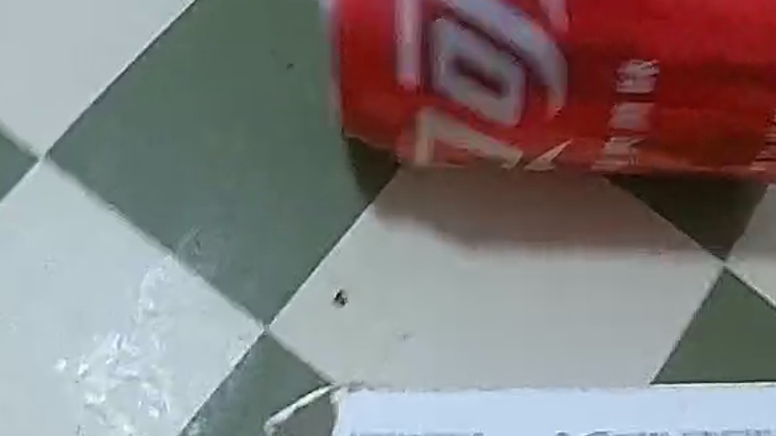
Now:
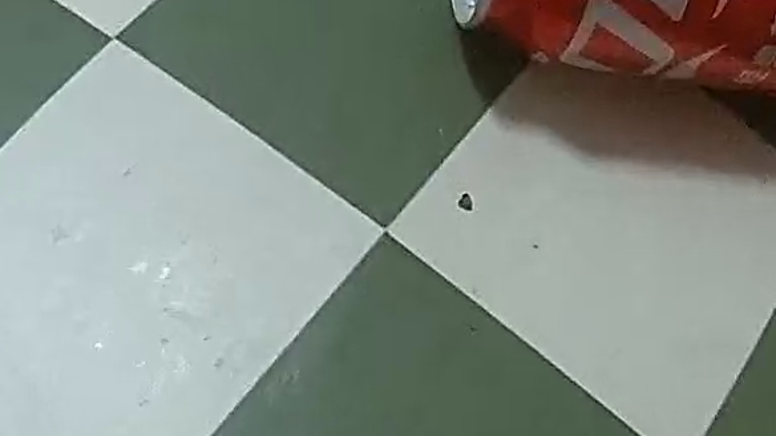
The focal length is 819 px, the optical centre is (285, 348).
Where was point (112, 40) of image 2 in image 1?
[41, 158]
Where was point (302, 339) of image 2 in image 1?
[192, 427]
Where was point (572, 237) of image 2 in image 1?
[444, 324]
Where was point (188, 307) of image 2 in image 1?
[99, 400]
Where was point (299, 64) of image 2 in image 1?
[200, 172]
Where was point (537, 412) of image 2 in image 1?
out of view
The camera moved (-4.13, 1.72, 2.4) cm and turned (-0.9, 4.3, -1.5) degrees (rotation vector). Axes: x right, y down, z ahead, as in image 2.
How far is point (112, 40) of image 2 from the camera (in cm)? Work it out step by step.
In image 1: (41, 158)
Lens distortion: too large to triangulate
Estimated depth: about 19.1 cm
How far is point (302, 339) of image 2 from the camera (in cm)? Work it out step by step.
In image 1: (192, 427)
Lens distortion: small
Corrected for the turn = (192, 427) rotated by (0.9, -4.3, 1.5) degrees = (127, 412)
Disparity in x = 127 - 302 = -175 px
Pixels from centre = 127 - 285 = -158 px
Depth = (focal length * move right - pixels from centre * move ahead) / disparity = (819 * (-4.13) - (-158) * 2.4) / (-175) = (-3382.47 - (-379.2)) / (-175) = -3003.27 / (-175) = 17.2 cm
